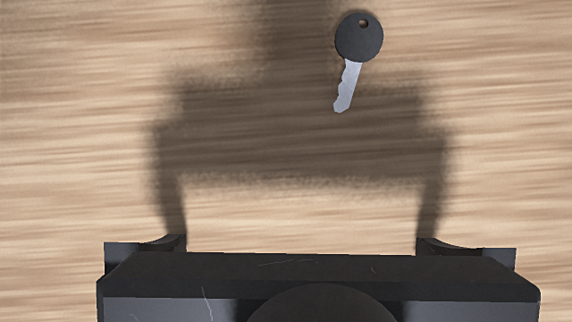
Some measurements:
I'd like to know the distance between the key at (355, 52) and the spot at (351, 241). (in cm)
8.3

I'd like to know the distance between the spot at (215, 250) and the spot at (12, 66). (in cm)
11.8

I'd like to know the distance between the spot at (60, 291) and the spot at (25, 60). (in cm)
10.4

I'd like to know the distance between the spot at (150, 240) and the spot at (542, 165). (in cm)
17.9

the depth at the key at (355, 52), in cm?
15.6

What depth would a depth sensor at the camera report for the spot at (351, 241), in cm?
17.1

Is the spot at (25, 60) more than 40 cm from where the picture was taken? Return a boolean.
False

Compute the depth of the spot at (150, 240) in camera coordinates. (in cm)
17.1

